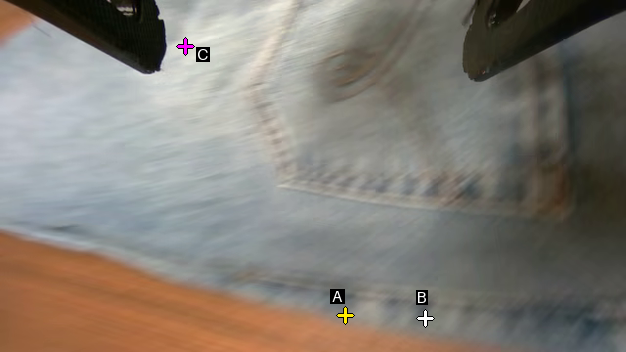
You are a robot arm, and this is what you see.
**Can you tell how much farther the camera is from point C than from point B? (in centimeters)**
8.7 cm

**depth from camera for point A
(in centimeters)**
15.8 cm

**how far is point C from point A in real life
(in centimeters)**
20.9 cm

